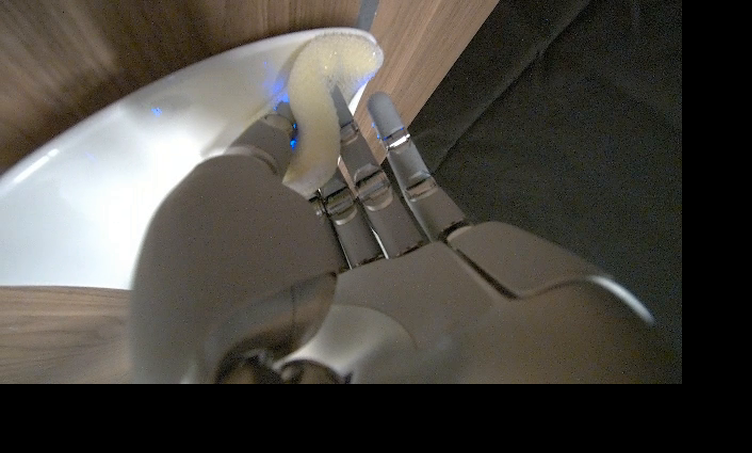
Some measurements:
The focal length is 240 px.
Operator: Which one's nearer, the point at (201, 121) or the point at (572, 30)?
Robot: the point at (201, 121)
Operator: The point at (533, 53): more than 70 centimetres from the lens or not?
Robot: no
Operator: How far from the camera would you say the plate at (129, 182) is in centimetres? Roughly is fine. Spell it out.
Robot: twelve centimetres
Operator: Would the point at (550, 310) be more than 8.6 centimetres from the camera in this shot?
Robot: no
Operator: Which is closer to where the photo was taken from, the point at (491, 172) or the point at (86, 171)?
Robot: the point at (86, 171)
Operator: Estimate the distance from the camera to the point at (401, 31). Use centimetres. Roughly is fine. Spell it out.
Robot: twenty centimetres
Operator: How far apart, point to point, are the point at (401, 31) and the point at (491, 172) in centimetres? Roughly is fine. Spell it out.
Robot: thirty-four centimetres
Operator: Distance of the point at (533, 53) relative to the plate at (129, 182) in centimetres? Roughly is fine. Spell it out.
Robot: forty-five centimetres
